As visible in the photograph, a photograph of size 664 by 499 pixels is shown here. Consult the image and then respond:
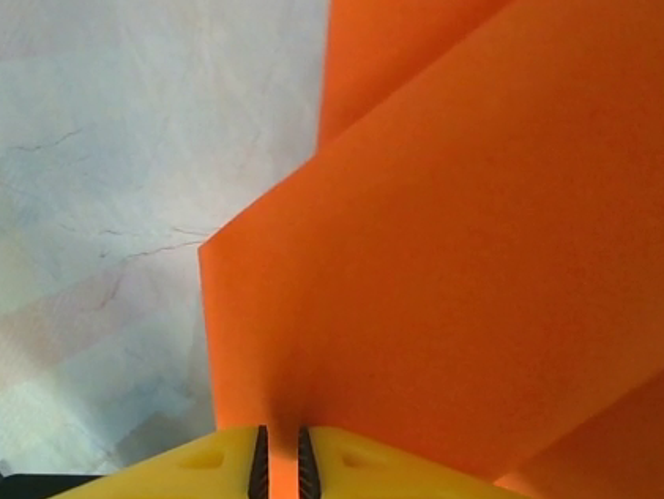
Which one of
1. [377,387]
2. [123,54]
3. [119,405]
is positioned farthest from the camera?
[119,405]

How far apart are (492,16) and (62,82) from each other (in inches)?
4.32

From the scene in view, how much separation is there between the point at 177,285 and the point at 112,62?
0.051 m

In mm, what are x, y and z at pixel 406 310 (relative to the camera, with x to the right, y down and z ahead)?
(9, 7, 78)

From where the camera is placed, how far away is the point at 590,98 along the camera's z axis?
0.210ft

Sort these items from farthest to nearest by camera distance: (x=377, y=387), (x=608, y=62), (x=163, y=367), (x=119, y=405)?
(x=119, y=405)
(x=163, y=367)
(x=377, y=387)
(x=608, y=62)

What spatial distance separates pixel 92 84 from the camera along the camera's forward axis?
5.23 inches

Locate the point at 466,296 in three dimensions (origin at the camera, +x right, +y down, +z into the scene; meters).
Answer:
(0.016, 0.005, 0.075)

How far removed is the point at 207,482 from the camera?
71mm

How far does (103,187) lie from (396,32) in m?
0.094

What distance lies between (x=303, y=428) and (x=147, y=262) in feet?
0.236

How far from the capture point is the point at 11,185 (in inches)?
7.35

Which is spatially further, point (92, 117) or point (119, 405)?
point (119, 405)

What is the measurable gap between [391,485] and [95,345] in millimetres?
139

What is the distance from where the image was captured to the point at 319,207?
0.255 feet

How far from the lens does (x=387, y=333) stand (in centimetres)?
8.0

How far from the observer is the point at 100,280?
166 mm

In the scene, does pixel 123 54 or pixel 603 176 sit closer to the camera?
pixel 603 176

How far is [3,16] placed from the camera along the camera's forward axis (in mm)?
150

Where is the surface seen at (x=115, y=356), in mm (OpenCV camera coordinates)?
(-64, 31, 178)

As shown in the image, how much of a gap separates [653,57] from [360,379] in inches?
2.00

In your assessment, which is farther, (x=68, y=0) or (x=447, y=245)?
(x=68, y=0)

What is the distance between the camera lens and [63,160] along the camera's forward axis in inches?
6.11
